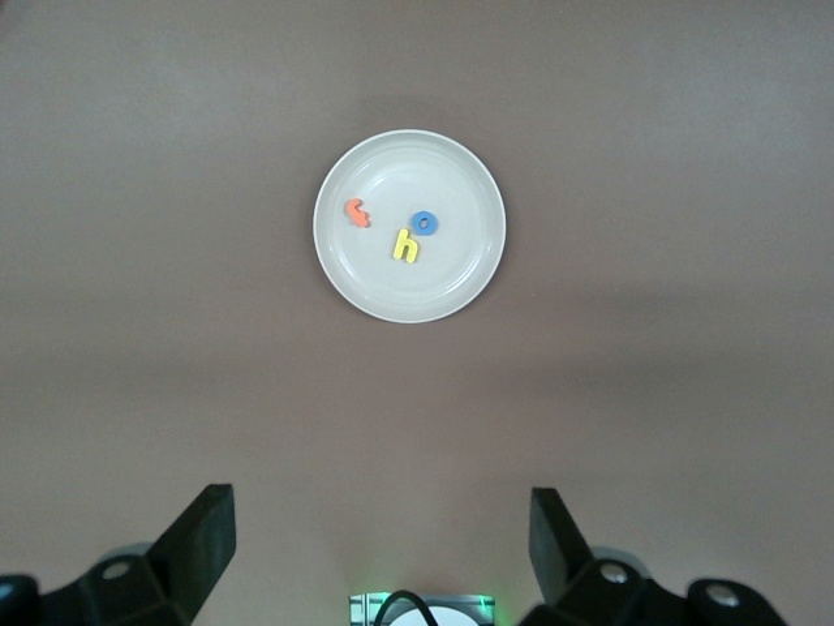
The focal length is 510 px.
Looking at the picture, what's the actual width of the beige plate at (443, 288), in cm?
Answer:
Around 20.0 centimetres
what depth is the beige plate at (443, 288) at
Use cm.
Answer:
Around 55.6 centimetres
